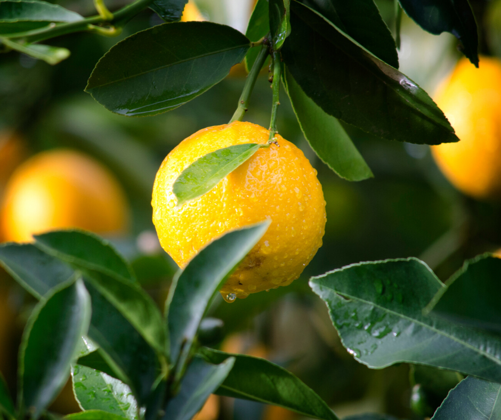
need width of the green leaf @ (165, 66) Answer: 0.031 m
how wide the ripe lemon @ (244, 206) is? Answer: 0.067 m
Give me the longest visible dimension of the stem @ (275, 94). Answer: 0.035 m
